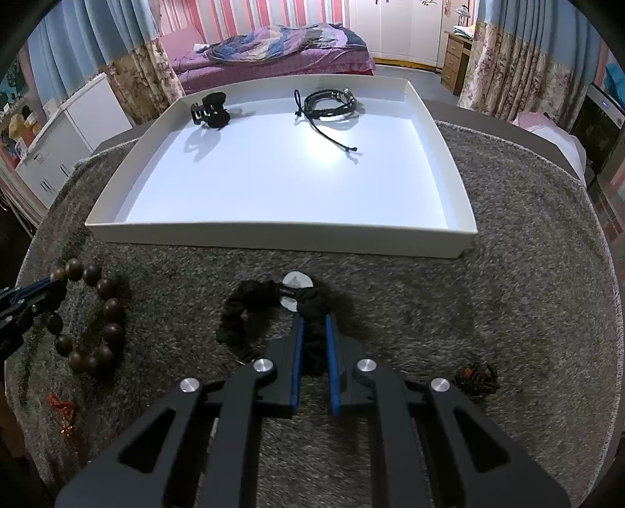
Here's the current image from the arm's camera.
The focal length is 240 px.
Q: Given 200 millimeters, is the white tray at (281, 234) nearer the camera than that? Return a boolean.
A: true
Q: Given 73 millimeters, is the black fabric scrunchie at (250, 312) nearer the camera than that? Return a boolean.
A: false
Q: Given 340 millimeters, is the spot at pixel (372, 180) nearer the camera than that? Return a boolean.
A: true
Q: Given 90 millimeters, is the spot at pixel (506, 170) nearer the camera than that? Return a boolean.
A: false
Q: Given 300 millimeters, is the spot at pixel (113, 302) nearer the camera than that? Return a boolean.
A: true
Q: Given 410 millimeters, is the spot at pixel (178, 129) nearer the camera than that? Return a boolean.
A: true
